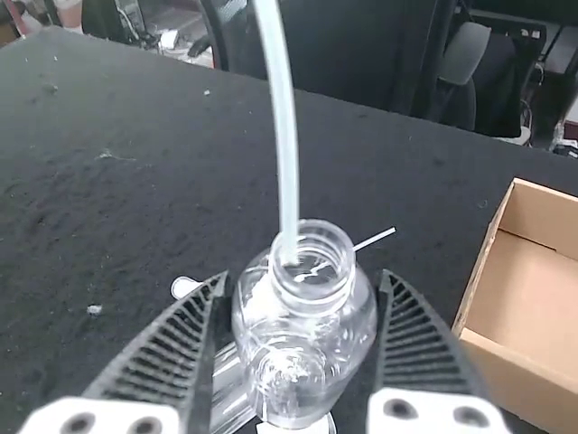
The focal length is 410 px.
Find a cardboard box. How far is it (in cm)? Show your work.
Position in the image: (528, 289)
Edge pixels: (516, 179), (516, 414)
Span in pixels = 414 − 179 = 235 px
Actual span ≈ 16.0 cm
Depth = focal length × actual span ÷ span in pixels = 410 × 16.0 ÷ 235 = 27.9 cm
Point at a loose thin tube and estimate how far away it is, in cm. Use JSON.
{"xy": [372, 239], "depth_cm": 33.3}
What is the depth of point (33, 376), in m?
0.262
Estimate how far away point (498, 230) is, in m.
0.332
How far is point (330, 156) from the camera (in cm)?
40.3
